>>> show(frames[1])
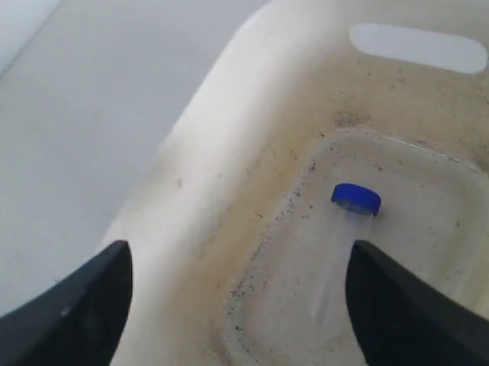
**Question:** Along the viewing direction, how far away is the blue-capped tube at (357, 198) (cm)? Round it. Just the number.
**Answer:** 29

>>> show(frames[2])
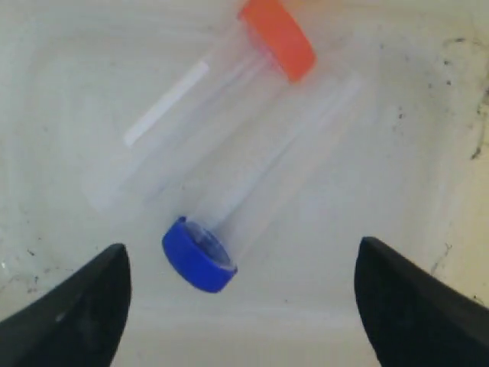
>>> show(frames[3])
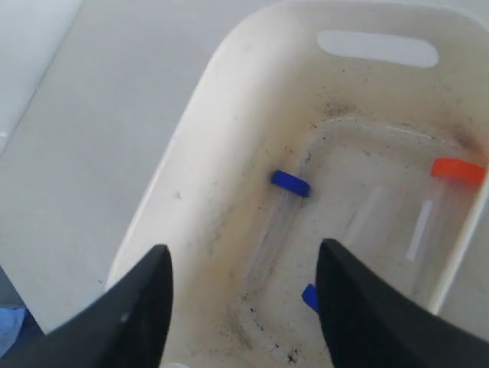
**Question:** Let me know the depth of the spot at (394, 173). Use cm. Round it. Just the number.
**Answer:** 31

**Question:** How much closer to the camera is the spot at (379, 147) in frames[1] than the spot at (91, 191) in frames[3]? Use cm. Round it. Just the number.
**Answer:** 21

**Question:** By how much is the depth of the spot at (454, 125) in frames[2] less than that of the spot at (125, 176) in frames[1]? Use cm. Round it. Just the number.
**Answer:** 25

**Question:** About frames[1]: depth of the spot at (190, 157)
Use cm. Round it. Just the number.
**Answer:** 23

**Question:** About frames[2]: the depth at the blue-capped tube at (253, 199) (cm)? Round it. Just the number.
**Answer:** 17

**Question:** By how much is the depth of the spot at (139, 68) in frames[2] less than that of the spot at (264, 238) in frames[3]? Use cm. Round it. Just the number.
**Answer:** 19

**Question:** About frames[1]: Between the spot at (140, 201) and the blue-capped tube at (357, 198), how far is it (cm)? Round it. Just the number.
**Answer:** 16

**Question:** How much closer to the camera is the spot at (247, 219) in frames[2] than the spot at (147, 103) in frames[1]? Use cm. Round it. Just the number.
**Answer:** 28

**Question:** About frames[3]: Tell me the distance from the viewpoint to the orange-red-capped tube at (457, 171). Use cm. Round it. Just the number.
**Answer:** 27

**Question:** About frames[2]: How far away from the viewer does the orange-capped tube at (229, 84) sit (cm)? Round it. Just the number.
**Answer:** 16

